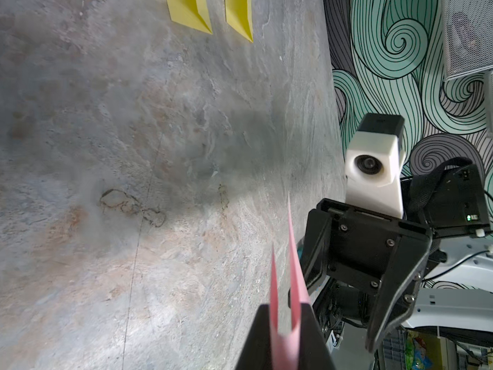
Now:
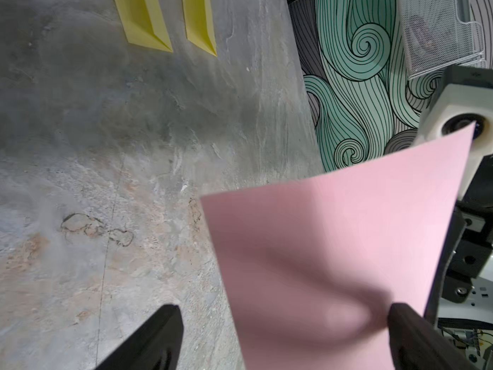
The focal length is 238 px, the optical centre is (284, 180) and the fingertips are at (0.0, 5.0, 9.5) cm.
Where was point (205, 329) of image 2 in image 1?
[226, 318]
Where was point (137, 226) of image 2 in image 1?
[169, 208]
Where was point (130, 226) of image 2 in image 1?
[163, 207]
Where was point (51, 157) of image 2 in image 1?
[94, 130]
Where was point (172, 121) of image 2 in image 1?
[207, 105]
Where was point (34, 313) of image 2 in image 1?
[71, 285]
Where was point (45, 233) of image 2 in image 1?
[85, 207]
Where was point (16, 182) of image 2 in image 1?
[61, 152]
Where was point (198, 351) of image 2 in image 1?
[218, 339]
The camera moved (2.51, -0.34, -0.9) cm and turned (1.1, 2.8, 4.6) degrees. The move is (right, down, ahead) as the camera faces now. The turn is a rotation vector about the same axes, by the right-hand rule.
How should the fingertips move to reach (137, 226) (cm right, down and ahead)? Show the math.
Same point in image 1: (169, 208)
Lens distortion: small
Without the rotation = (169, 208) rotated by (-1.1, -2.8, -4.6) degrees = (157, 223)
Disparity in x = 157 − 137 = 20 px
Pixels from centre = 157 − 284 = -127 px
Depth = (focal length × move right − pixels from centre × move ahead) / disparity = (238 × 2.51 − (-127) × (-0.9)) / 20 = (597.38 − 114.3) / 20 = 483.08 / 20 = 24.2 cm
Right of the camera ≈ -15.0 cm
Down from the camera ≈ 4.4 cm
Offset = (right, down, depth) − fingertips = (-15.0, 4.4, 24.2) − (0.0, 5.0, 9.5) = (-15.0, -0.6, 14.7) cm
Would the fingertips close on that exact spot? no
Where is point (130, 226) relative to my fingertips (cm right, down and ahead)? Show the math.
Same point in image 1: (163, 207)
Lens distortion: small
Without the rotation = (163, 207) rotated by (-1.1, -2.8, -4.6) degrees = (150, 223)
Disparity in x = 150 − 130 = 20 px
Pixels from centre = 150 − 284 = -134 px
Depth = (focal length × move right − pixels from centre × move ahead) / disparity = (238 × 2.51 − (-134) × (-0.9)) / 20 = (597.38 − 120.6) / 20 = 476.78 / 20 = 23.8 cm
Right of the camera ≈ -15.4 cm
Down from the camera ≈ 4.3 cm
Offset = (right, down, depth) − fingertips = (-15.4, 4.3, 23.8) − (0.0, 5.0, 9.5) = (-15.4, -0.7, 14.3) cm
Would the fingertips close on that exact spot? no
